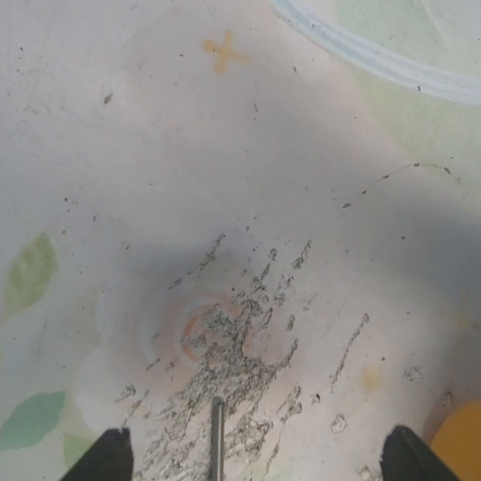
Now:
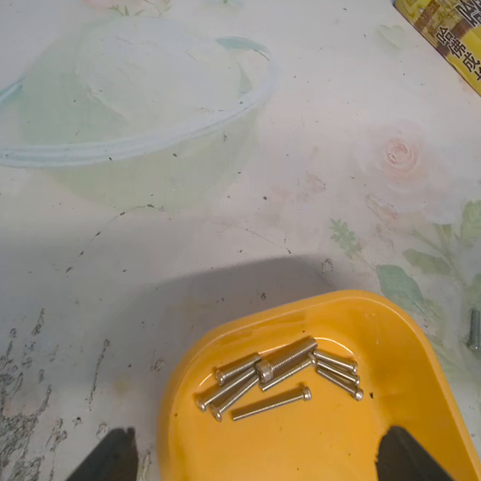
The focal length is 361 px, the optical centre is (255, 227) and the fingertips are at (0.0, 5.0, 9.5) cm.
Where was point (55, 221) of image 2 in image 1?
[344, 137]
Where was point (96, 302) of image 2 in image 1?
[366, 261]
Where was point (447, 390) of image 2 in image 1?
out of view
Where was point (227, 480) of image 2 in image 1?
out of view
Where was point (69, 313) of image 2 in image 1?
[335, 261]
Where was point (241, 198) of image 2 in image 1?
out of view
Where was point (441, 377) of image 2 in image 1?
out of view
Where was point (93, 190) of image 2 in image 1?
[393, 120]
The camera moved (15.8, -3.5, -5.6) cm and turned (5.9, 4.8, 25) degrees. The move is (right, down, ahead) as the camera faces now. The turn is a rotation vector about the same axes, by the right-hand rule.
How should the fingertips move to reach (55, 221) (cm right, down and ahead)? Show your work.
Match in image 1: (344, 137)
Lens distortion: small
With the camera's turn undone = (344, 137) rotated by (-5.9, -4.8, -25) degrees = (275, 154)
Disparity in x = 275 - 55 = 220 px
Pixels from centre = 275 - 255 = 20 px
Depth = (focal length * move right - pixels from centre * move ahead) / disparity = (361 * 15.8 - 20 * (-5.6)) / 220 = (5703.8 - (-112)) / 220 = 5815.8 / 220 = 26.4 cm
Right of the camera = (x - centre x) * depth / focal length = (55 - 255) * 26.4 / 361 = -14.6 cm
Down from the camera = (y - centre y) * depth / focal length = (221 - 227) * 26.4 / 361 = -0.4 cm
From the fingertips = (right, down, depth) - fingertips = (-14.6, -0.4, 26.4) - (0.0, 5.0, 9.5) = (-14.6, -5.4, 16.9) cm
If I closed now, would that point be between the fingertips? no
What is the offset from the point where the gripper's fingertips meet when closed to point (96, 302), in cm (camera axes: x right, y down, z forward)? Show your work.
Match in image 1: (366, 261)
Lens distortion: small
With the camera's turn undone = (366, 261) rotated by (-5.9, -4.8, -25) degrees = (347, 253)
Disparity in x = 347 - 96 = 251 px
Pixels from centre = 347 - 255 = 92 px
Depth = (focal length * move right - pixels from centre * move ahead) / disparity = (361 * 15.8 - 92 * (-5.6)) / 251 = (5703.8 - (-515.2)) / 251 = 6219 / 251 = 24.8 cm
Right of the camera ~ -10.9 cm
Down from the camera ~ 4.8 cm
From the fingertips = (right, down, depth) - fingertips = (-10.9, 4.8, 24.8) - (0.0, 5.0, 9.5) = (-10.9, -0.2, 15.3) cm
If I closed now, would that point be between the fingertips? no
